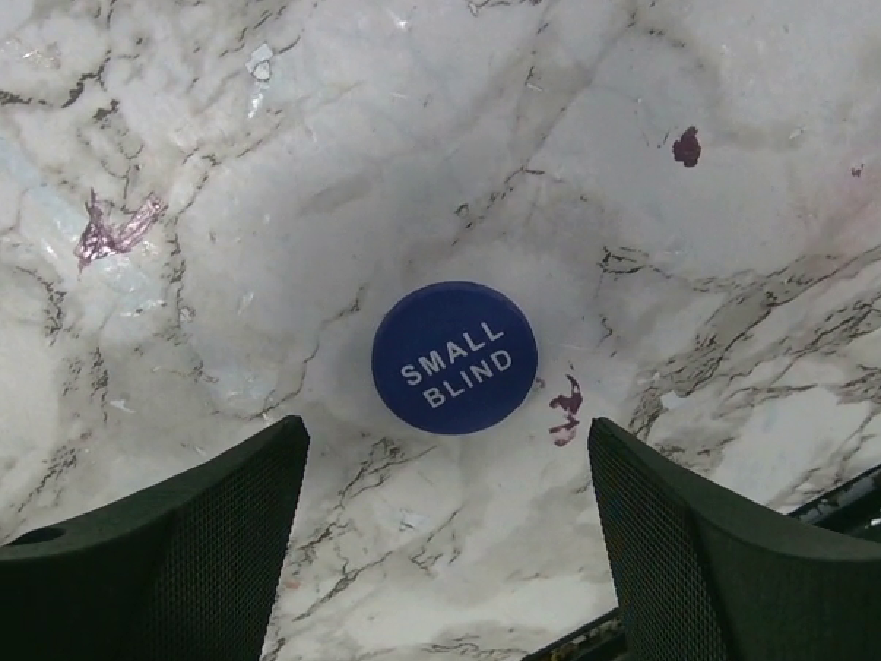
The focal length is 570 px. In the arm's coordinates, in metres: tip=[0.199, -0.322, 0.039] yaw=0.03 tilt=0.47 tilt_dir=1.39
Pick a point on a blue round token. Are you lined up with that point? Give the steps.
Blue round token: at (456, 354)
Going straight down, the gripper lands at: (441, 392)
Gap right in the image ≈ 0.004 m
Gap up in the image ≈ 0.012 m
Image right, in the arm's axes = (cos(yaw), sin(yaw)) = (cos(0.03), sin(0.03)) = (1.000, 0.030)
Image up, in the arm's axes = (-sin(yaw), cos(yaw)) = (-0.030, 1.000)
Move = gap right · image right + gap up · image up = 0.004 · (1.000, 0.030) + 0.012 · (-0.030, 1.000) = (0.004, 0.012) m
Goal = tip + move = (0.199, -0.322) + (0.004, 0.012) = (0.203, -0.310) m
Distance to move = √(0.004² + 0.012²) = 0.013 m
Lined up (within 0.02 m)? 0.013 < 0.02, so yes
